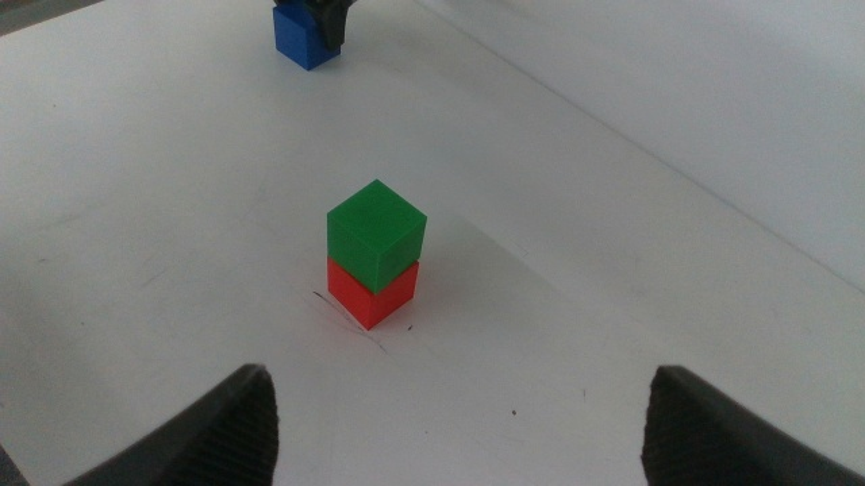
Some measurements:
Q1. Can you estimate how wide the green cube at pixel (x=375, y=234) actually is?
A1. 67 mm.

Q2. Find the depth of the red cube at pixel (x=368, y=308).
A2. 458 mm.

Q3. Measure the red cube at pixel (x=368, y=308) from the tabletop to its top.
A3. 45 mm.

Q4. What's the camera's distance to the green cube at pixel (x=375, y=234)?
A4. 415 mm.

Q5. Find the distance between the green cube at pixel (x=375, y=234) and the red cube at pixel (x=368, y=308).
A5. 71 mm.

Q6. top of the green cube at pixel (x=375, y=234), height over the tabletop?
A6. 100 mm.

